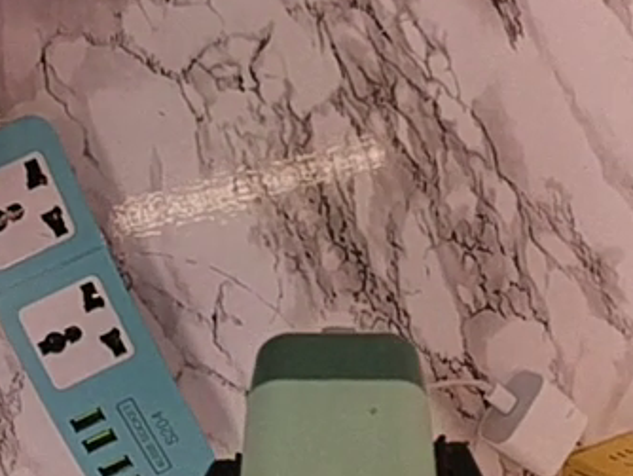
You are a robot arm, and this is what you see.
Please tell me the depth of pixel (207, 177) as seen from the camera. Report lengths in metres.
0.274
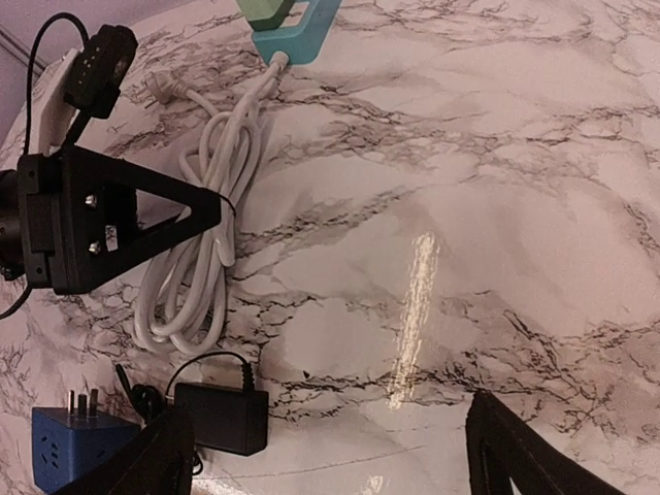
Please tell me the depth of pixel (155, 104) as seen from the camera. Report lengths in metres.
0.312
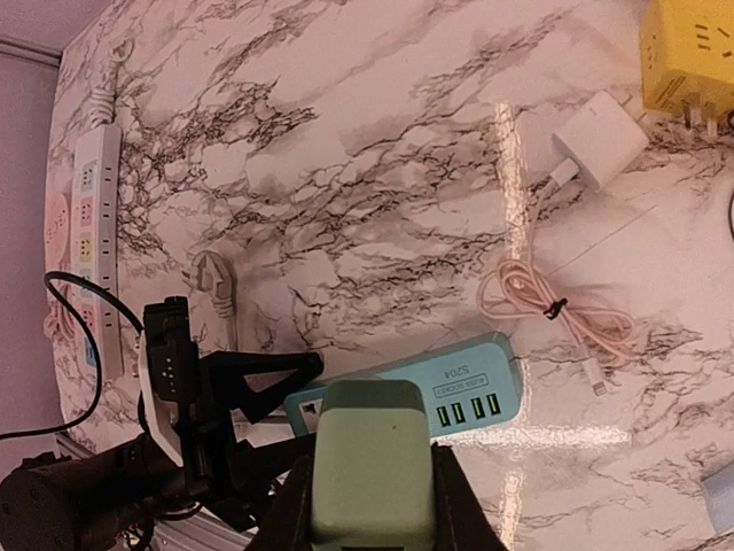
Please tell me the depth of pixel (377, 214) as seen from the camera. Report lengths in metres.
0.266
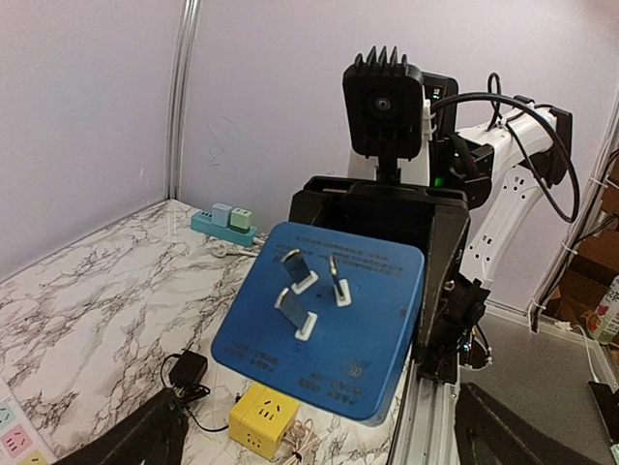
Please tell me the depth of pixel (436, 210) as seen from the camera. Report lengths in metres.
0.159
